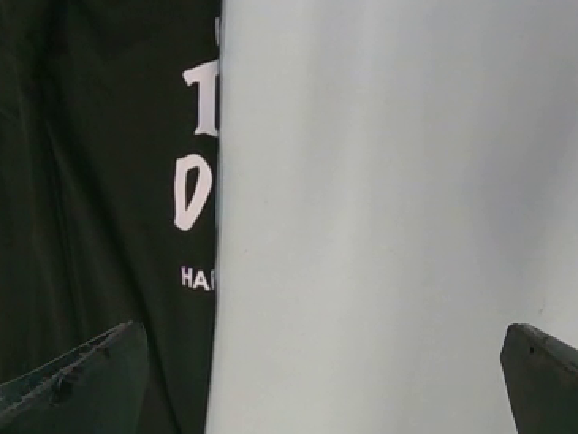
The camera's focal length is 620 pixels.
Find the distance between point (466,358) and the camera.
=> 32.2 centimeters
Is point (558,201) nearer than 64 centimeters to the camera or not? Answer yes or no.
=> Yes
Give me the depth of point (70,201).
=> 43.8 centimeters
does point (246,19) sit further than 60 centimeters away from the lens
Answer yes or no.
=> No
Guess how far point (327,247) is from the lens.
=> 35.8 centimeters
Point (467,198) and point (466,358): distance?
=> 8.5 centimeters
